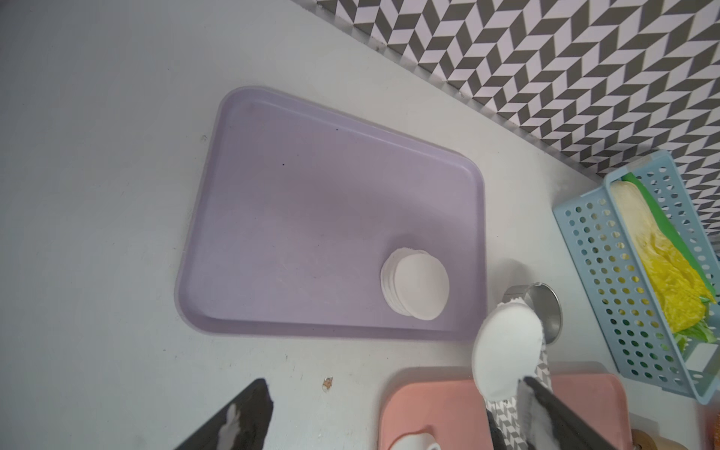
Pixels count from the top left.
1. What is the current distance between the fingertips and the purple tray at (311, 214)?
(1) 8.3 inches (2) 5.5 inches (3) 3.6 inches (4) 12.6 inches
1
